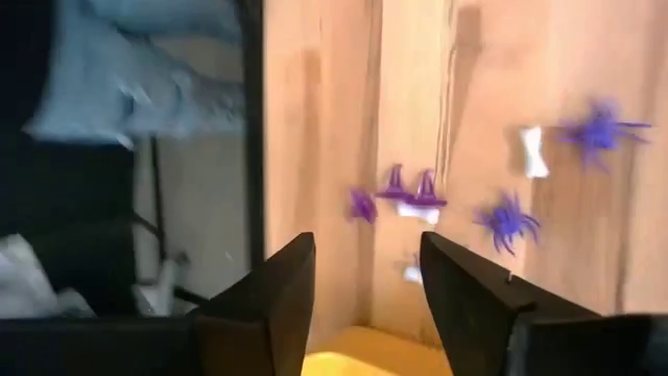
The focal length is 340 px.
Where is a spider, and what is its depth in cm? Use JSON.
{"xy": [506, 219], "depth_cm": 18.0}
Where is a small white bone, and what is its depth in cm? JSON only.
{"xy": [537, 170], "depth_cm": 17.0}
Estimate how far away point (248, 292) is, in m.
0.065
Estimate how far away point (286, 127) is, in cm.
24.7
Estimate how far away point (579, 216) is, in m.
0.163
